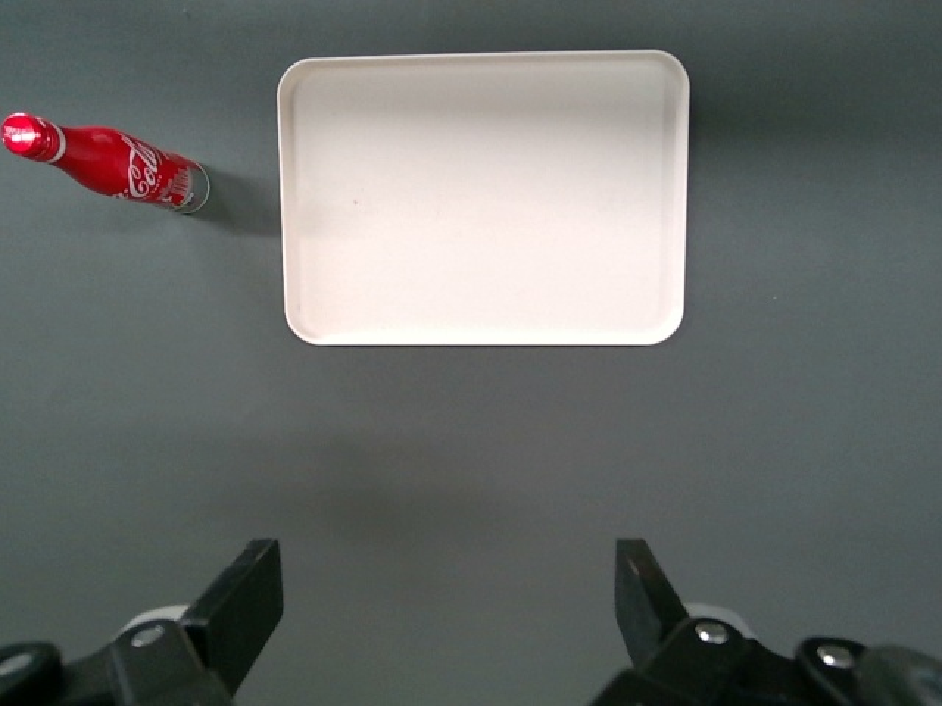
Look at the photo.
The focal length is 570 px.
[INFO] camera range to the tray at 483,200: 53.5 centimetres.
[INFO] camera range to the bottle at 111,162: 43.2 centimetres.
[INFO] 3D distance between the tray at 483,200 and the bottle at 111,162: 30.5 centimetres.
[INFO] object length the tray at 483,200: 38.3 centimetres.
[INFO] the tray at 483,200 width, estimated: 27.0 centimetres.
